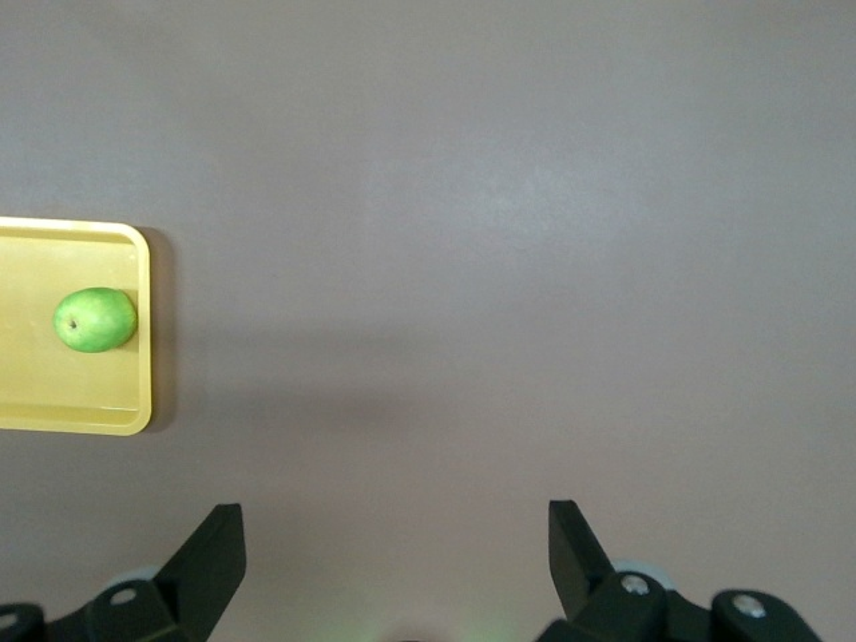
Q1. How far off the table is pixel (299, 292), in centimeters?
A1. About 0.0 centimeters.

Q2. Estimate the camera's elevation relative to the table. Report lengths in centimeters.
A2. About 64.2 centimeters.

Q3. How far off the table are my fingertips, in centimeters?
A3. About 48.8 centimeters.

